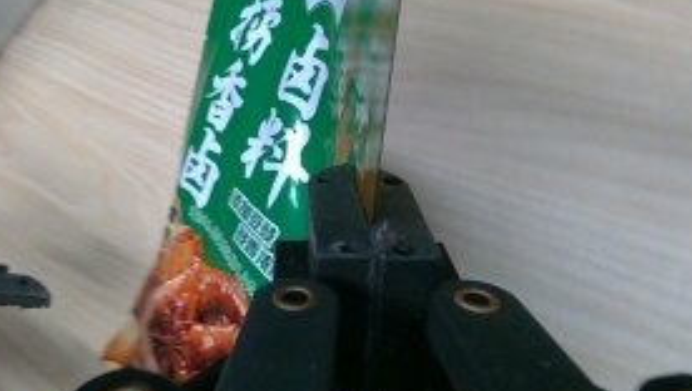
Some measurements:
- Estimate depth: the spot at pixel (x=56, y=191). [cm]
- Close to 29.2 cm.
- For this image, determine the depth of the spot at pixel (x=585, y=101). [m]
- Close to 0.237 m.
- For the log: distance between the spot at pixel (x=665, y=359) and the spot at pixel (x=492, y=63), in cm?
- 13.6 cm
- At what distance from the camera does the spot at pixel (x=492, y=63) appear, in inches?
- Close to 10.0 in.
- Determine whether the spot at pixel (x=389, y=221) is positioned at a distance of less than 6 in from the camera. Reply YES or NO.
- YES
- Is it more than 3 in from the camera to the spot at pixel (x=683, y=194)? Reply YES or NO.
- YES
